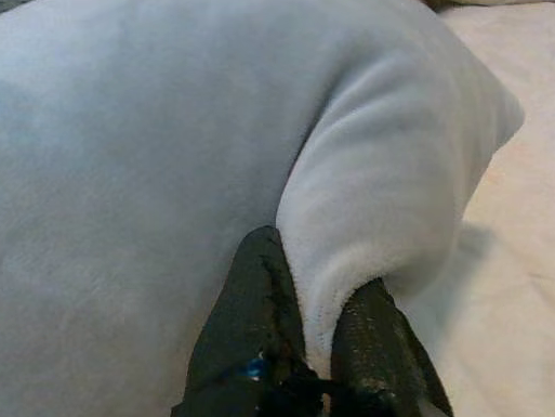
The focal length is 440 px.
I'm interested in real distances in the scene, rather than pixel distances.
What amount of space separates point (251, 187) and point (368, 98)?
0.116ft

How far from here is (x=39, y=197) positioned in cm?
8.7

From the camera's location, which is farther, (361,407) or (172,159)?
(172,159)

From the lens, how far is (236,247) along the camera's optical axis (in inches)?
3.87

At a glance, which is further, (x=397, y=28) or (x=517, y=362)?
(x=517, y=362)

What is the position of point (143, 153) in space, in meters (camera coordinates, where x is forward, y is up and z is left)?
(0.099, 0.012, 0.030)

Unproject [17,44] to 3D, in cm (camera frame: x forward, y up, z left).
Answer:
(11.0, 4.0, 6.5)

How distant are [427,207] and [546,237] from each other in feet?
1.185

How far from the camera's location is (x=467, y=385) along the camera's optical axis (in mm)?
297

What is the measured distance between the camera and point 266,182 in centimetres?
10.5

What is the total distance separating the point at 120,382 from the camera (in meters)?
0.079

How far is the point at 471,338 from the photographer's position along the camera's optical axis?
0.324 meters

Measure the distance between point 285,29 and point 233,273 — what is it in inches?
2.79

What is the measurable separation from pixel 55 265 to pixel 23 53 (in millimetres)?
58

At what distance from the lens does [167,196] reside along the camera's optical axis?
0.097m

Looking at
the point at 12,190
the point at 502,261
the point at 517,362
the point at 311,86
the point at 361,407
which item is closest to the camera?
the point at 361,407

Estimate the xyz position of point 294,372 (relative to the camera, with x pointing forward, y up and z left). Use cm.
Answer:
(6.2, -2.3, -0.2)

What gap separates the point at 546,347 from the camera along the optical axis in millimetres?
310

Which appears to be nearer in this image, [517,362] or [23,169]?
[23,169]

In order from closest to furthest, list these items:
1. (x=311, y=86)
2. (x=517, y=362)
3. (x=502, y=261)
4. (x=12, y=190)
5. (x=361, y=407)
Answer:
(x=361, y=407), (x=12, y=190), (x=311, y=86), (x=517, y=362), (x=502, y=261)

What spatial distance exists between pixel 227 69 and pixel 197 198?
1.36 inches

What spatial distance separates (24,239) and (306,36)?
82 millimetres

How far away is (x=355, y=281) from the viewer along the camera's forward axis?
0.237 feet
